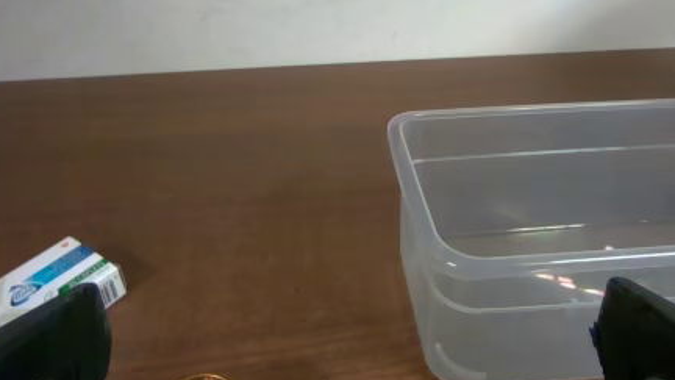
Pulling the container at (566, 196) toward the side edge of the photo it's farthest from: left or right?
Left.
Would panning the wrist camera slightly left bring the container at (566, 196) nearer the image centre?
No.
